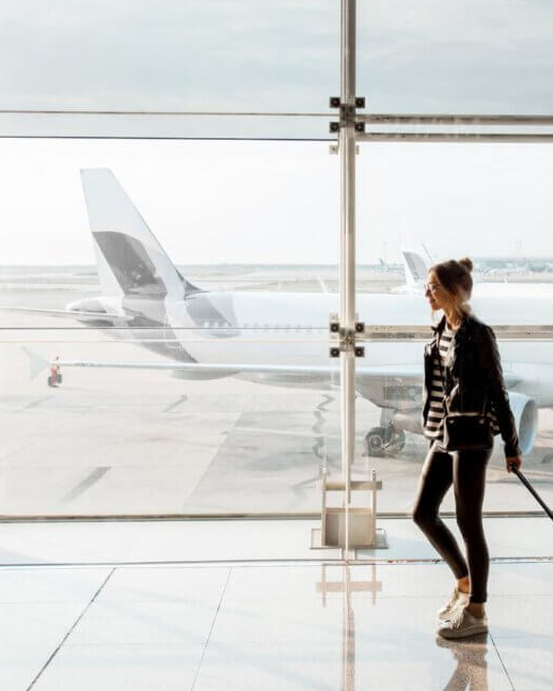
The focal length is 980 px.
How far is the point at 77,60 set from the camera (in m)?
4.91

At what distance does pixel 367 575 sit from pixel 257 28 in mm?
2672

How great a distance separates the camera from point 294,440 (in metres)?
5.48

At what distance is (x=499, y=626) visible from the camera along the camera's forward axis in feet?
11.5

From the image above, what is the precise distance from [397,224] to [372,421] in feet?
3.34

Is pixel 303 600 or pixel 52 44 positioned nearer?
pixel 303 600

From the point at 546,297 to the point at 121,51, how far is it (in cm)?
255

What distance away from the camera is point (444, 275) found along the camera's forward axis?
3.22 meters

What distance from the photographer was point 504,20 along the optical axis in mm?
4877

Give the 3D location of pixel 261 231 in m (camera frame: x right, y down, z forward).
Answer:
(-0.08, -0.60, 5.13)

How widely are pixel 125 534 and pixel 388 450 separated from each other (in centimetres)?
144

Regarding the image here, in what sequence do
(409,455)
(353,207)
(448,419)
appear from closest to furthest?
1. (448,419)
2. (353,207)
3. (409,455)

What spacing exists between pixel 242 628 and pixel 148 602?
18.5 inches

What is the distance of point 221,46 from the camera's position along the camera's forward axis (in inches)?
193

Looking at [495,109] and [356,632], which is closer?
[356,632]

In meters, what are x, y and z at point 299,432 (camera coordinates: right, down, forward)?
(0.13, 0.48, 5.48)

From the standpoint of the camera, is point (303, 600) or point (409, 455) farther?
point (409, 455)

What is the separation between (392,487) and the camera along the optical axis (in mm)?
5114

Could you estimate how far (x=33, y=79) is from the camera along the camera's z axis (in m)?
4.86

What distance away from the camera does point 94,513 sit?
510 cm

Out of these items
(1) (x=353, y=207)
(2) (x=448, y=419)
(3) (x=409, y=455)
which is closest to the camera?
(2) (x=448, y=419)

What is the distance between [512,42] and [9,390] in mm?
3136

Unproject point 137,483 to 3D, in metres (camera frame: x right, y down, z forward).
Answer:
(-0.79, 0.78, 5.66)
